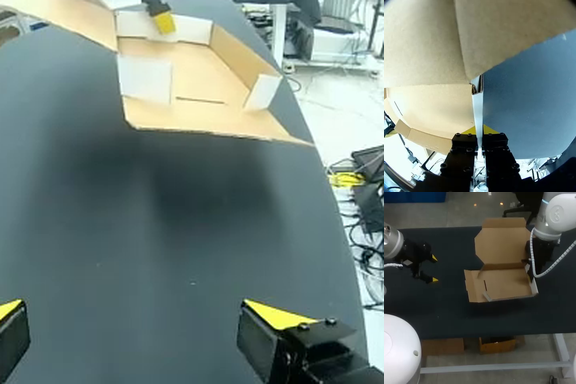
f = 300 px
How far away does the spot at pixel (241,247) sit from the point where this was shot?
294 mm

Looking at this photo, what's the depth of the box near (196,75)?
310 mm

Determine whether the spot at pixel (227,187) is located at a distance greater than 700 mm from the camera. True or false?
false

